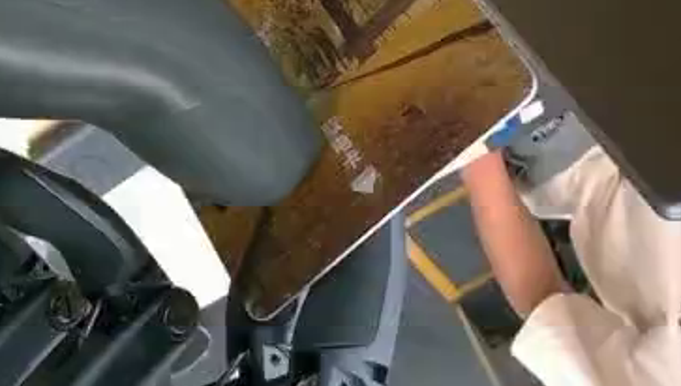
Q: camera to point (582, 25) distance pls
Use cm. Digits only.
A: 24.6
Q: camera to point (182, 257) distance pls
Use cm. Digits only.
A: 59.7
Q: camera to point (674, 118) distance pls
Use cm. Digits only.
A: 20.8
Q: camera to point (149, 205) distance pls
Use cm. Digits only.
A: 51.7
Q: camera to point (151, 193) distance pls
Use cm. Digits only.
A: 50.8
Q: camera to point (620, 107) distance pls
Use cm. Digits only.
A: 21.8
